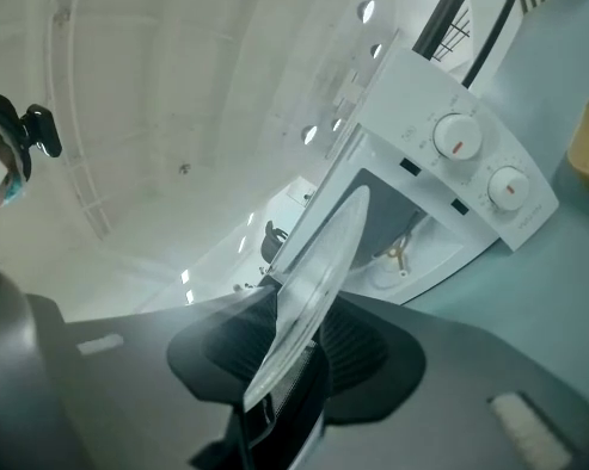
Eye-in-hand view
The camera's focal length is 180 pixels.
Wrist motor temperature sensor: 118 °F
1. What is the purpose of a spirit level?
A spirit level is used to check whether a surface is perfectly horizontal or vertical.
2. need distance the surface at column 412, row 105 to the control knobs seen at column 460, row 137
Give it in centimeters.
Roughly 4.8cm in a straight line.
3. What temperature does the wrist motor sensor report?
118 °F
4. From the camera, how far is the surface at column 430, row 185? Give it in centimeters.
Looks like 16.5cm.
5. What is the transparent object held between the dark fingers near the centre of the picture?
It is a clear, round plate, seen nearly edge-on.
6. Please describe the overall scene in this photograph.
A gripper with dark, ribbed fingers holds a clear, round plate on its edge in front of an open white microwave. The microwave rests on a pale blue-green surface and has two round dials on its front panel. A large, bright indoor space with ceiling lights is visible in the background, and the view is strongly tilted.
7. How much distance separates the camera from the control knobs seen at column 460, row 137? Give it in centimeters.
Somewhere near 9.8cm.
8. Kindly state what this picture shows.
The picture shows a tilted, close-up view of a gripper handling a transparent disc beside a white kitchen appliance in a brightly lit room.
